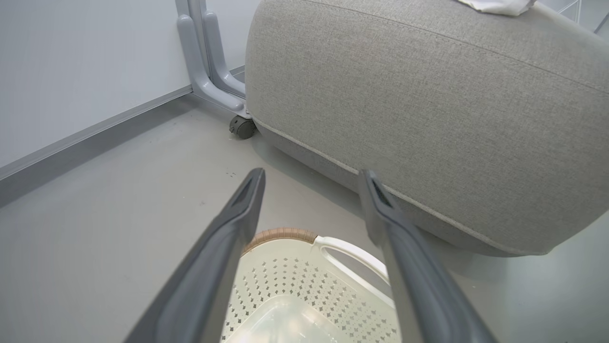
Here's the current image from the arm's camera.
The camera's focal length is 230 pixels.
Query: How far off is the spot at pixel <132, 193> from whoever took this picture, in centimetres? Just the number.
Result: 41.4
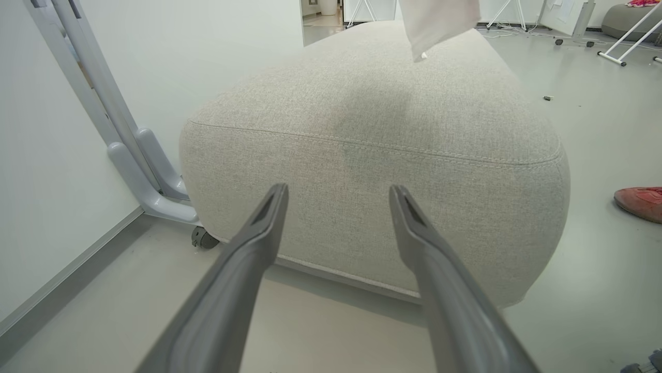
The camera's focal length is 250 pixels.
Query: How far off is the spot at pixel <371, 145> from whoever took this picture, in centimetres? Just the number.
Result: 28.6
